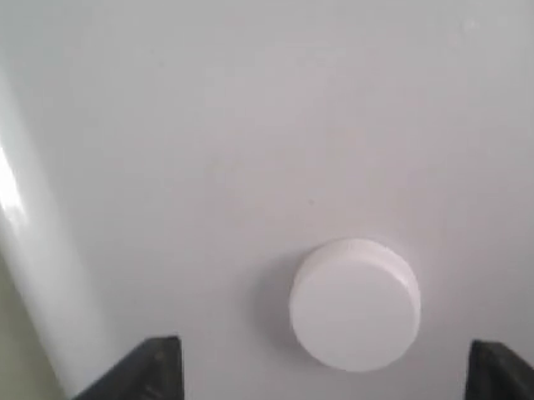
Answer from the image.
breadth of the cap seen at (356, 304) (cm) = 3.9
